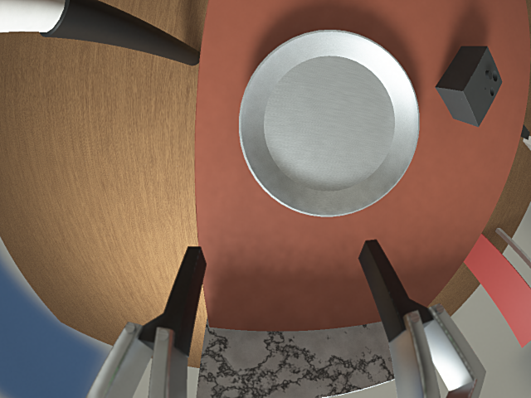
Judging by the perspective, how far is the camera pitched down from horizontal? 61°
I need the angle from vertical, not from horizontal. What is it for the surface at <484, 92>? 89°
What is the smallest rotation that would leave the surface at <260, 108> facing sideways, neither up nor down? 55°
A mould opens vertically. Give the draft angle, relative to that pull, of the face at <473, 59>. 0°
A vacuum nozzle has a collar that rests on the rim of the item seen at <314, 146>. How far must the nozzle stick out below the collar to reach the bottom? 2.4 cm
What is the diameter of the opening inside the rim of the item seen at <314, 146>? 24.5 cm
